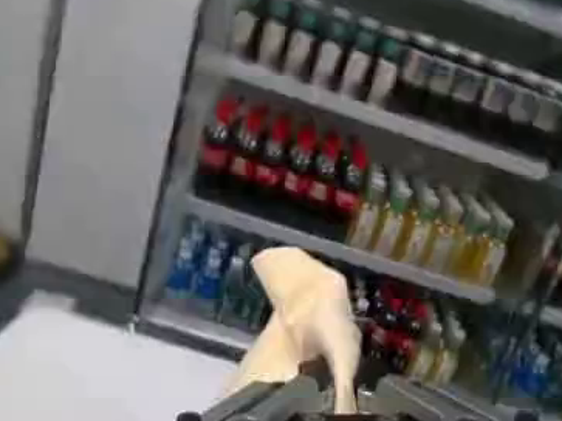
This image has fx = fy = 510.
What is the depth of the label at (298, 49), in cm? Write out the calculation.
Actual size ≈ 10.9 cm
Endpoints: (290, 75), (305, 31)
Size in the image = √((305 − 290)² + (75 − 31)²) = 46 px
Depth = focal length × actual size ÷ size in the image = 510 × 10.9 ÷ 46 = 120.8 cm
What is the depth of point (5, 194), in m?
1.962
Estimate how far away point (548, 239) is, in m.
1.259
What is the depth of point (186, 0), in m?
1.733
